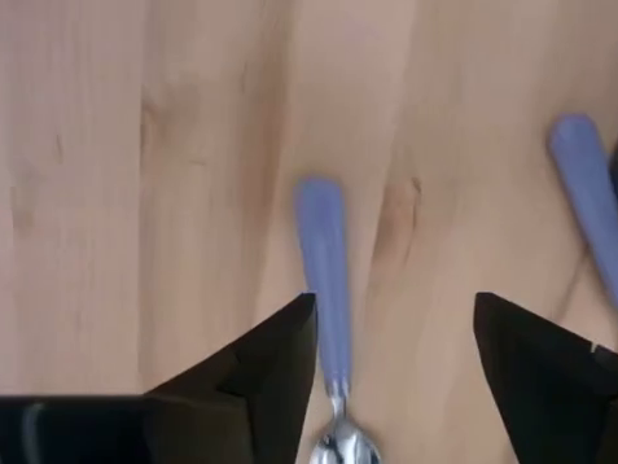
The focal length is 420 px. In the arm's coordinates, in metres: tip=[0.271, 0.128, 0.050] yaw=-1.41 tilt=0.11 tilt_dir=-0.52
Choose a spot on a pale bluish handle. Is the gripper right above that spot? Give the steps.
Pale bluish handle: at (324, 280)
Spot straight below the gripper: (379, 238)
Offset right in the image ≈ -0.023 m
Offset up in the image ≈ -0.017 m
Image right, in the arm's axes = (cos(yaw), sin(yaw)) = (cos(-1.41), sin(-1.41)) = (0.160, -0.987)
Image up, in the arm's axes = (-sin(yaw), cos(yaw)) = (0.987, 0.160)
Move = offset right * image right + offset up * image up = -0.023 * (0.160, -0.987) + (-0.017) * (0.987, 0.160) = (-0.020, 0.020) m
Goal = tip + move = (0.271, 0.128) + (-0.020, 0.020) = (0.251, 0.148) m
Length of the move = sqrt((-0.020)^2 + 0.020^2) = 0.028 m
Lined up (within 0.02 m)? 0.028 >= 0.02, so no
